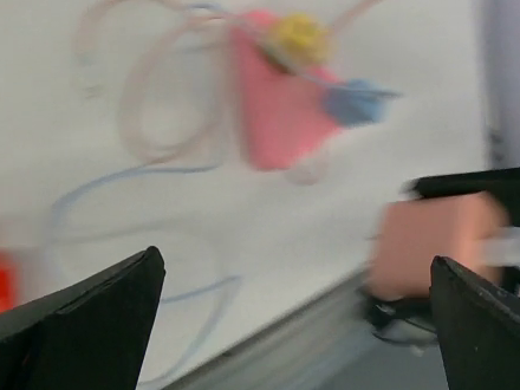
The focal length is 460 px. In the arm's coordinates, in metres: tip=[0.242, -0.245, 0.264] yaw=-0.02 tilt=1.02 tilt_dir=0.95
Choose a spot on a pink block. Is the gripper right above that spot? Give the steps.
Pink block: pixel (287, 123)
Going straight down, the gripper lands at: (74, 205)
Offset right in the picture ≈ 0.164 m
Offset up in the picture ≈ 0.066 m
Picture right, in the arm's axes = (cos(yaw), sin(yaw)) = (cos(-0.02), sin(-0.02)) = (1.000, -0.020)
Picture up, in the arm's axes = (-sin(yaw), cos(yaw)) = (0.020, 1.000)
Move = offset right × picture right + offset up × picture up = 0.164 × (1.000, -0.020) + 0.066 × (0.020, 1.000) = (0.165, 0.063) m
Target = tip + move = (0.242, -0.245) + (0.165, 0.063) = (0.407, -0.182) m
Distance to move = √(0.165² + 0.063²) = 0.177 m
Lined up (within 0.02 m)? 0.177 ≥ 0.02, so no
